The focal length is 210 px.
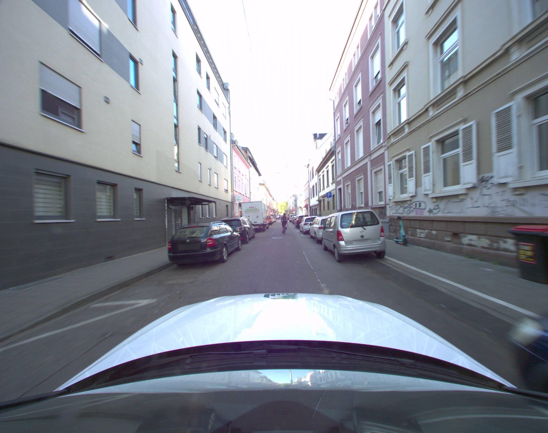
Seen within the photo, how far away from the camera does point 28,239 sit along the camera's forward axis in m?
5.12

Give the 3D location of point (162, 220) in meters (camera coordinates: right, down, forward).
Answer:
(-6.09, 0.28, 10.83)

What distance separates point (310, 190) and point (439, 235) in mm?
34334

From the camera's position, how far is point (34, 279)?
17.0 ft

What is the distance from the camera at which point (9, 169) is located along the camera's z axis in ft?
15.7

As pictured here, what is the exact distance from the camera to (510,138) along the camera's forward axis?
4.82 m

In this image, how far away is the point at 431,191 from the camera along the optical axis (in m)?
7.49

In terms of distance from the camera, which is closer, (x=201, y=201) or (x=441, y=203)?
(x=441, y=203)

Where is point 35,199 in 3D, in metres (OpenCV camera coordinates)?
(-6.24, -0.40, 5.28)

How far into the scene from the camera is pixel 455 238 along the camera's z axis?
21.3 ft

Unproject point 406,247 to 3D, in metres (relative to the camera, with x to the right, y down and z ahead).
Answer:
(5.00, 1.24, 7.97)

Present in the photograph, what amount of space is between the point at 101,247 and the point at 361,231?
8850 mm

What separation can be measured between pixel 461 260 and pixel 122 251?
11.5m

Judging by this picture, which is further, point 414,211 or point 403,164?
point 403,164

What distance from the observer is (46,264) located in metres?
5.46

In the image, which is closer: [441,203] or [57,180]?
[57,180]

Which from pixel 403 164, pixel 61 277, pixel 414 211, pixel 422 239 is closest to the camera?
pixel 61 277

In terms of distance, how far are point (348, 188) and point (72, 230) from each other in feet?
55.3

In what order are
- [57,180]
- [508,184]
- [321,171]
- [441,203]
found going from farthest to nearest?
[321,171] → [441,203] → [57,180] → [508,184]

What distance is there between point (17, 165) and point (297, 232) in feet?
51.6

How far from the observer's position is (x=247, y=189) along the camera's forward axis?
38154 millimetres

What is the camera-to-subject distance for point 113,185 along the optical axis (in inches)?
311

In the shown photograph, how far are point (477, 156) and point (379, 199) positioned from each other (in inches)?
262
